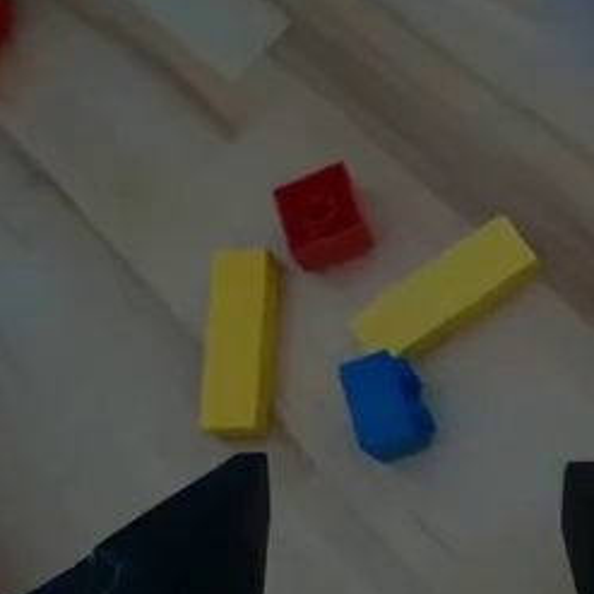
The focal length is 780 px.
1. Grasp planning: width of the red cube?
Close to 3.2 cm.
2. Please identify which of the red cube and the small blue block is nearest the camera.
The closer one is the small blue block.
